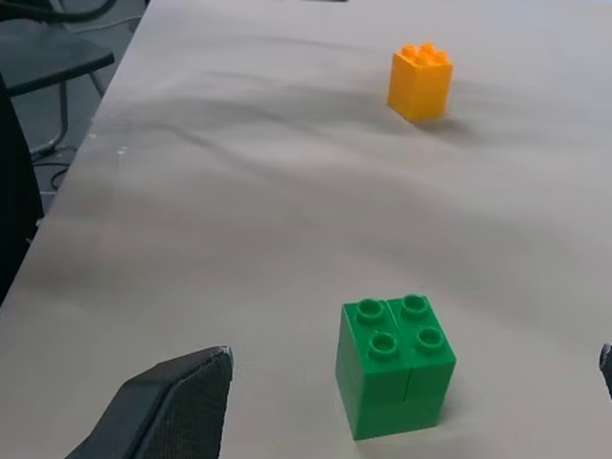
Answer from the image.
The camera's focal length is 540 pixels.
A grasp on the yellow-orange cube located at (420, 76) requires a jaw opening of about 0.038 m.
